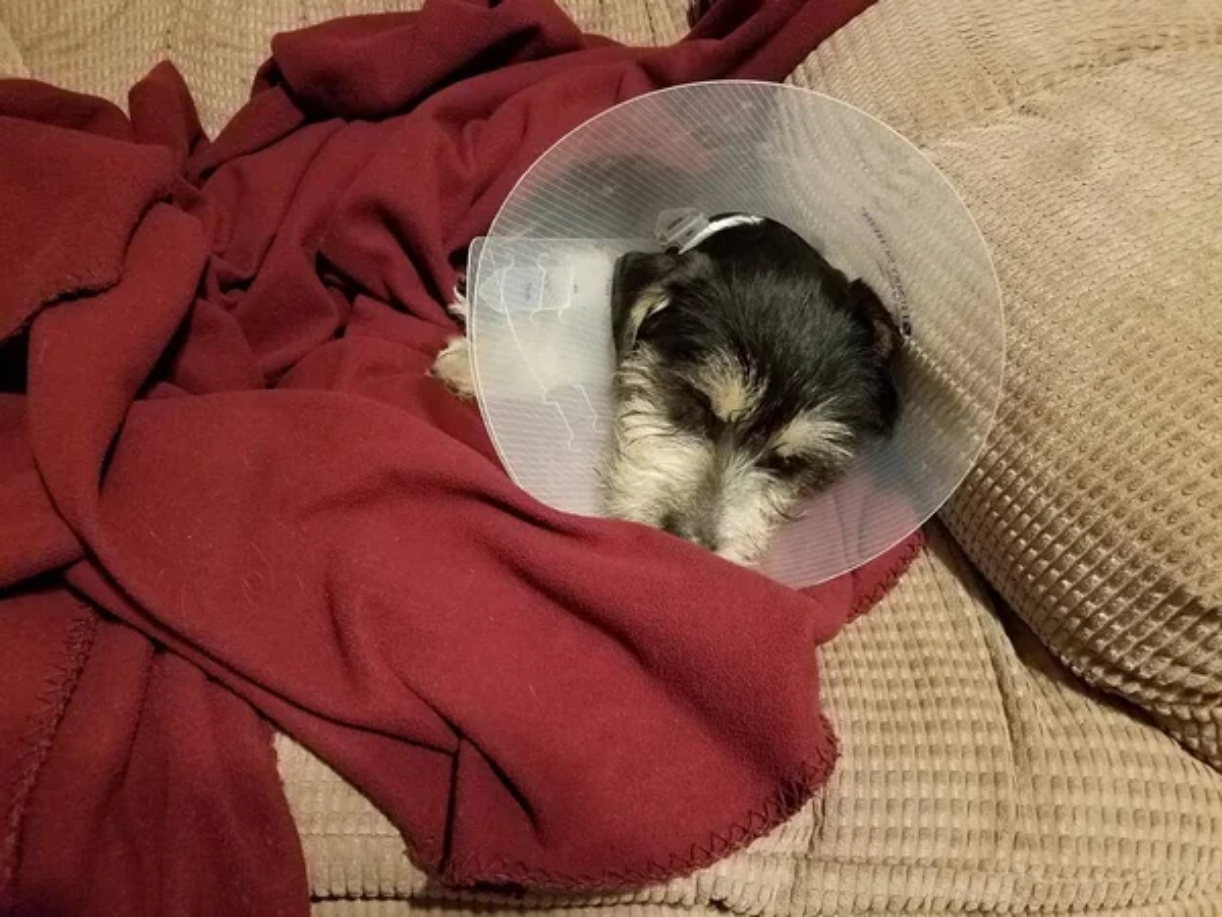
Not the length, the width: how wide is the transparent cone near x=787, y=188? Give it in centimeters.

It measures about 30.0 centimeters.

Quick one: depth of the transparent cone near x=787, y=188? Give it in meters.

0.925 meters from the camera.

